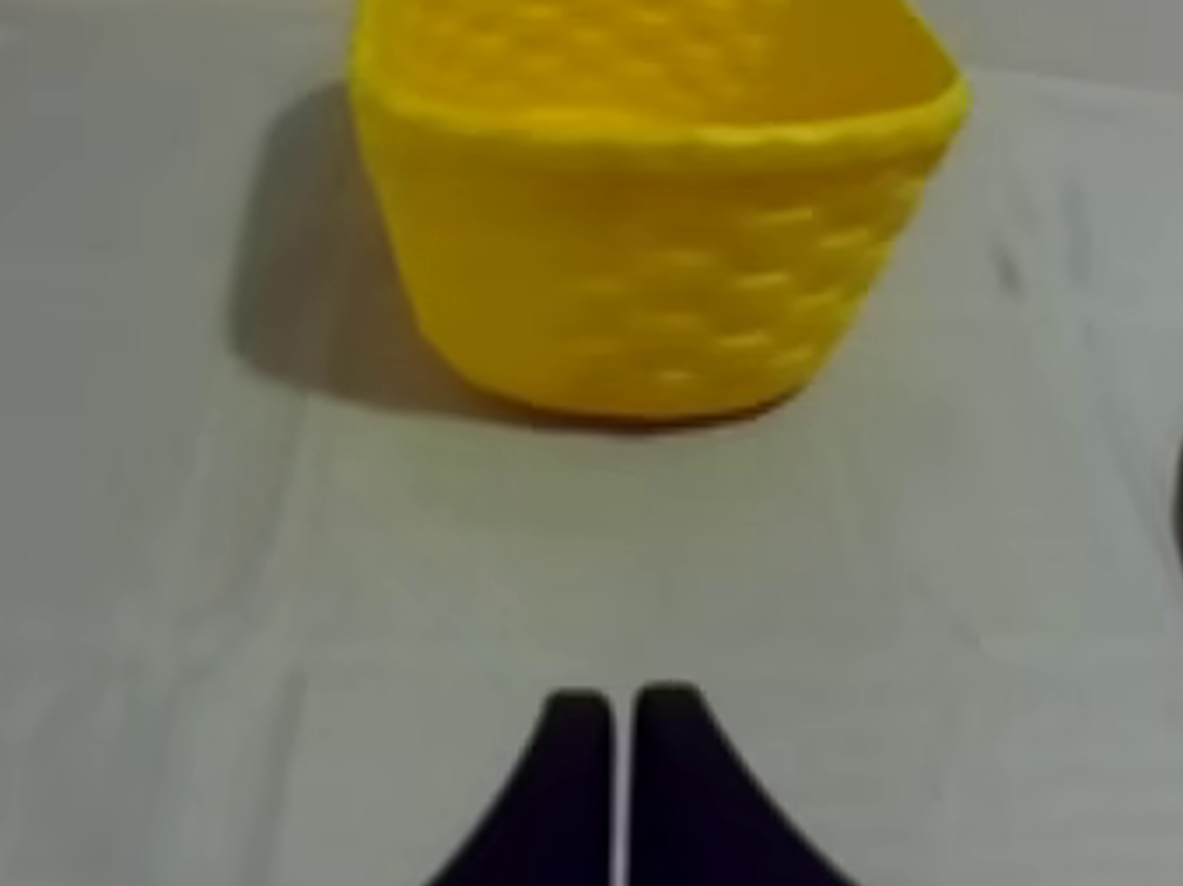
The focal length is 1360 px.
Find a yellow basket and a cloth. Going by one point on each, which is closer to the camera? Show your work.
Yellow basket: pixel (656, 82), depth ≈ 57.6 cm
Cloth: pixel (54, 614), depth ≈ 36.6 cm
Depths: 36.6 < 57.6
Answer: cloth
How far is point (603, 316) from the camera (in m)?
0.403
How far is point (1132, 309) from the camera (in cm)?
51.6
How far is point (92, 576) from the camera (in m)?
0.377
